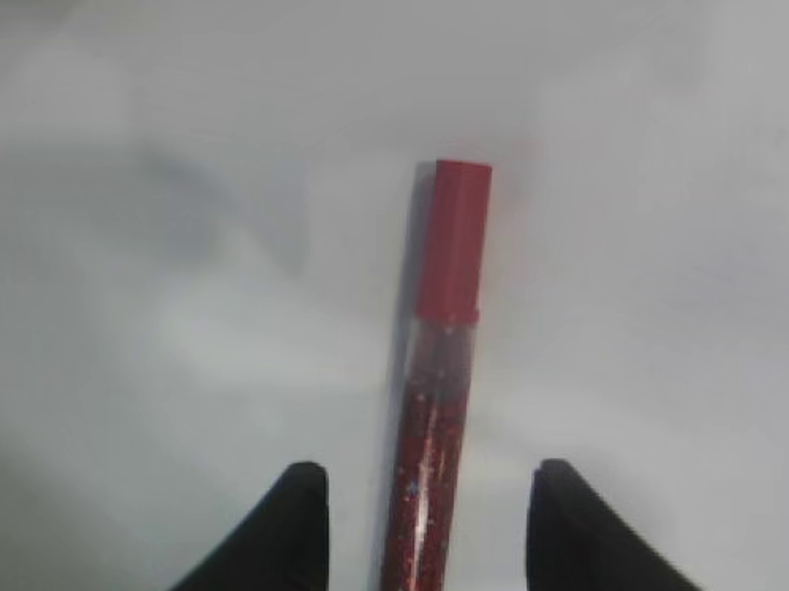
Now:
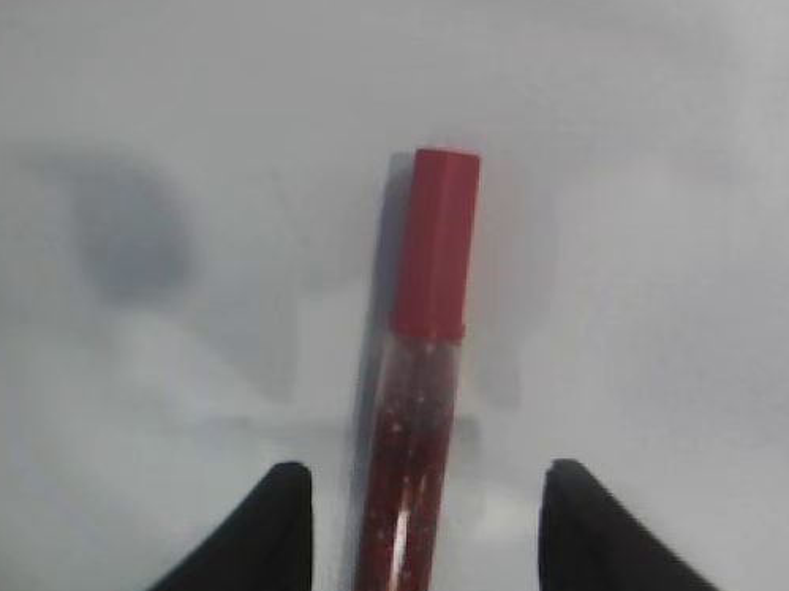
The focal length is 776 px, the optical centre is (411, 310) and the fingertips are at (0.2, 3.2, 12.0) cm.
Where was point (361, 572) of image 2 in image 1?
[392, 519]
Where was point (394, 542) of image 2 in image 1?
[419, 498]
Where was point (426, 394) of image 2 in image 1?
[445, 370]
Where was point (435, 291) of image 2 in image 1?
[453, 281]
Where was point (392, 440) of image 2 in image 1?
[417, 408]
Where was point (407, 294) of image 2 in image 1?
[429, 284]
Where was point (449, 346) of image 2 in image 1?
[466, 328]
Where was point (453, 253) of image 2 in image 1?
[468, 249]
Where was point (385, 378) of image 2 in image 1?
[411, 355]
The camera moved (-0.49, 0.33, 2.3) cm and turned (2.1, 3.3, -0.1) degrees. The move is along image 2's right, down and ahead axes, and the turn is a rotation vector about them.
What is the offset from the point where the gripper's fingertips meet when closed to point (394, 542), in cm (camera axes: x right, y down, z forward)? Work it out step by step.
Match in image 1: (419, 498)
Lens distortion: small
Without the rotation = (419, 498) rotated by (-2.1, -3.3, 0.1) degrees = (374, 529)
Disparity in x = 374 − 394 = -20 px
Pixels from centre = 374 − 411 = -37 px
Depth = (focal length × move right − pixels from centre × move ahead) ÷ disparity = (776 × (-0.49) − (-37) × 2.3) ÷ (-20) = (-380.24 − (-85.1)) ÷ (-20) = -295.14 ÷ (-20) = 14.8 cm
Right of the camera = (x − centre x) × depth ÷ focal length = (394 − 411) × 14.8 ÷ 776 = -0.3 cm
Down from the camera = (y − centre y) × depth ÷ focal length = (542 − 310) × 14.8 ÷ 776 = 4.4 cm
From the fingertips = (right, down, depth) − fingertips = (-0.3, 4.4, 14.8) − (0.2, 3.2, 12.0) = (-0.5, 1.2, 2.8) cm
Is that point where the fingertips would close? no
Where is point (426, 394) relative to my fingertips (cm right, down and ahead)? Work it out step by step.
Match in image 1: (445, 370)
Lens distortion: small
Without the rotation = (445, 370) rotated by (-2.1, -3.3, 0.1) degrees = (400, 399)
Disparity in x = 400 − 426 = -26 px
Pixels from centre = 400 − 411 = -11 px
Depth = (focal length × move right − pixels from centre × move ahead) ÷ disparity = (776 × (-0.49) − (-11) × 2.3) ÷ (-26) = (-380.24 − (-25.3)) ÷ (-26) = -354.94 ÷ (-26) = 13.7 cm
Right of the camera = (x − centre x) × depth ÷ focal length = (426 − 411) × 13.7 ÷ 776 = 0.3 cm
Down from the camera = (y − centre y) × depth ÷ focal length = (394 − 310) × 13.7 ÷ 776 = 1.5 cm
From the fingertips = (right, down, depth) − fingertips = (0.3, 1.5, 13.7) − (0.2, 3.2, 12.0) = (0.1, -1.7, 1.7) cm
Is that point where the fingertips would close? no
